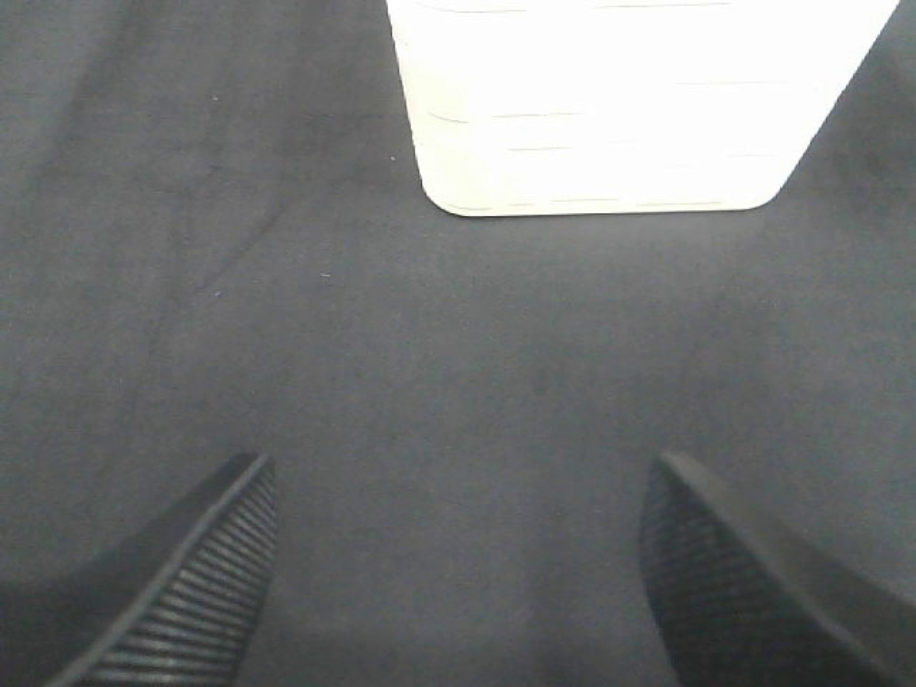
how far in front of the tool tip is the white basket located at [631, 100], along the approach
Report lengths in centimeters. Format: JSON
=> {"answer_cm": 25.5}
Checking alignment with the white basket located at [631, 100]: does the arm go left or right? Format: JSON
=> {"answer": "right"}
